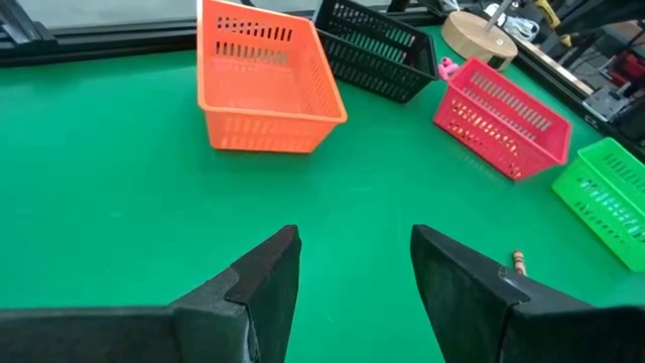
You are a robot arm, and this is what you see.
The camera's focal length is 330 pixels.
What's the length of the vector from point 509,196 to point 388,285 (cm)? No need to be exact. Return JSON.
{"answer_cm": 22}
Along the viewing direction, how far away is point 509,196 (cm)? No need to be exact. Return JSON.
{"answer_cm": 38}
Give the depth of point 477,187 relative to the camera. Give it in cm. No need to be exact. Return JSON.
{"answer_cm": 37}
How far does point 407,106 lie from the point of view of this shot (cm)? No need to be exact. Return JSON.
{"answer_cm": 42}
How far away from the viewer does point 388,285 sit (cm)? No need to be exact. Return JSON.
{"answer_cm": 26}
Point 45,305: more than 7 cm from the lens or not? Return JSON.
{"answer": true}
